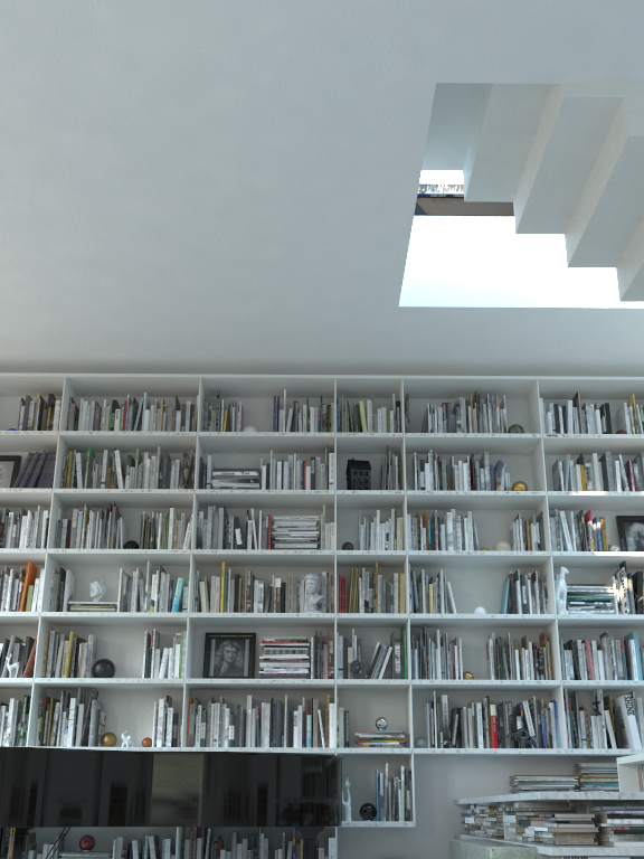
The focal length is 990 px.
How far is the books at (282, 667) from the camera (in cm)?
574.9
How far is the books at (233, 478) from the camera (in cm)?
614.9
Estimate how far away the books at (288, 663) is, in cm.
574.7
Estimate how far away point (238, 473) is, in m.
6.150
